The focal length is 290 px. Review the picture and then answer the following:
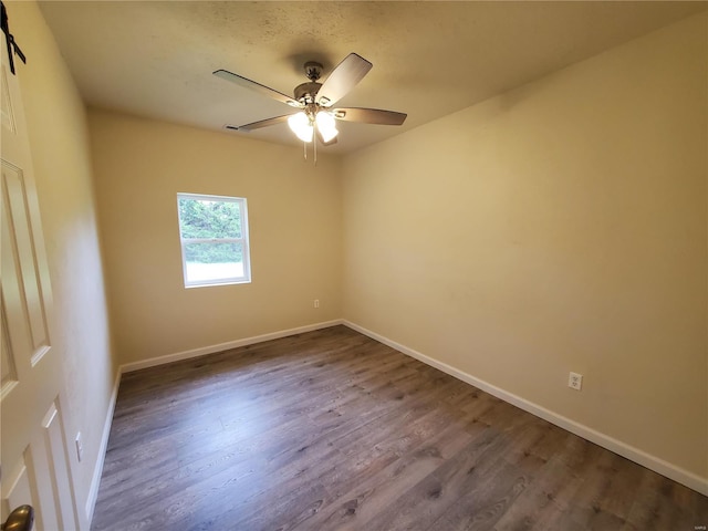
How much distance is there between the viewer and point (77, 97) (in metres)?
2.11

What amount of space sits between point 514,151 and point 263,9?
189cm

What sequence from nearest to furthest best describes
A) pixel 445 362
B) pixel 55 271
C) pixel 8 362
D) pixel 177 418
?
pixel 8 362 < pixel 55 271 < pixel 177 418 < pixel 445 362

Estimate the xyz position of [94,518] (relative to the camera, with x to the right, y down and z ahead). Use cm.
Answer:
(-127, 124, 141)

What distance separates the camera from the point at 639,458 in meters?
1.75

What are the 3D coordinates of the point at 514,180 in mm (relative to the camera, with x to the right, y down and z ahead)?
(1242, -653, 2221)

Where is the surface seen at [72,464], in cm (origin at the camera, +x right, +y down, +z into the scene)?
(-104, 73, 106)

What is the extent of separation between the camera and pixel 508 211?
2.28m

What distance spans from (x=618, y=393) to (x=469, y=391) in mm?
1029

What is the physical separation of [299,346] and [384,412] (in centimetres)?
155

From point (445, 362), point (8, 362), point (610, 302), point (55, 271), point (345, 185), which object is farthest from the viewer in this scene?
point (345, 185)

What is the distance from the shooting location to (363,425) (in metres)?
2.11

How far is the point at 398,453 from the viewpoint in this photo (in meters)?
1.85

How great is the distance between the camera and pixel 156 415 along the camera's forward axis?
2.21 meters

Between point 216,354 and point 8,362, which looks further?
point 216,354

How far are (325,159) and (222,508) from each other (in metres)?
3.63

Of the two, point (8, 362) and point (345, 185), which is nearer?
point (8, 362)

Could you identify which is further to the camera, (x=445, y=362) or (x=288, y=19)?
(x=445, y=362)

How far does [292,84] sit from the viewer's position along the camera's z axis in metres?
2.11

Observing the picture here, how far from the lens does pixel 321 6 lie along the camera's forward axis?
140 centimetres

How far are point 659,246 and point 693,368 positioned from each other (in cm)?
68

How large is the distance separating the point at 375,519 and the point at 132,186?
325cm

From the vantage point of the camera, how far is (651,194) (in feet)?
5.35
